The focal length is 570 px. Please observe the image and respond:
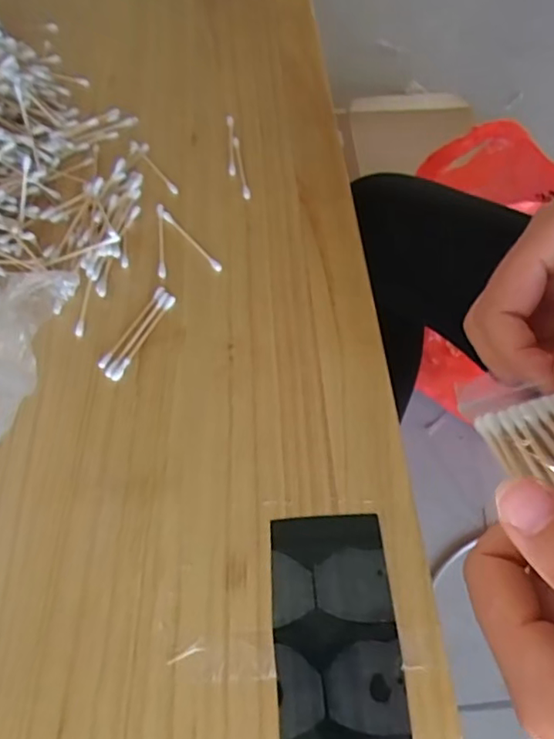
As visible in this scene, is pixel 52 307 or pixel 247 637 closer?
pixel 247 637

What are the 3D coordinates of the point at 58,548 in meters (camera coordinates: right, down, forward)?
(-0.120, 0.098, 0.314)

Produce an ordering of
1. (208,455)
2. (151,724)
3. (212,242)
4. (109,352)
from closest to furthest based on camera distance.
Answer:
1. (151,724)
2. (208,455)
3. (109,352)
4. (212,242)

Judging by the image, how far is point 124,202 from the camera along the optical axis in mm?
440

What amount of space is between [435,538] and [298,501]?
1.792ft

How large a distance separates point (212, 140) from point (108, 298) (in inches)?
7.17

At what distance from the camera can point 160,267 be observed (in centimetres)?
41.3

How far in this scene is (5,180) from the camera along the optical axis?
42.6cm

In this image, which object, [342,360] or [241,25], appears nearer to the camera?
[342,360]

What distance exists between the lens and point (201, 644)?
28.7cm

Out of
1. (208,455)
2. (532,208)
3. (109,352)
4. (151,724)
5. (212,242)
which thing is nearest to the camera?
(151,724)

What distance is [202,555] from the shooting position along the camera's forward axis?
1.015 ft

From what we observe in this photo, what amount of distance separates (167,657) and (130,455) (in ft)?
0.370

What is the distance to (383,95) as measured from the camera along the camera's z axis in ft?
4.248

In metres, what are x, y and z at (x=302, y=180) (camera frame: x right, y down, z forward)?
(0.021, -0.155, 0.468)

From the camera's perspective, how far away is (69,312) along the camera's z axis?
395 mm

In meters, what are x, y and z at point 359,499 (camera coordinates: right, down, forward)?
(0.047, 0.073, 0.324)

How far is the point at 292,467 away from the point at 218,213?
0.217 meters

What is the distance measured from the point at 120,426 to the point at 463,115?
1.232 meters

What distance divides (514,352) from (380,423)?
13.7cm

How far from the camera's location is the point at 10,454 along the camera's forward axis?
1.113 feet

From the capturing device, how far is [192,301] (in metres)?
0.396

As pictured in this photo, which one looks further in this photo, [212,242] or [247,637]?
[212,242]
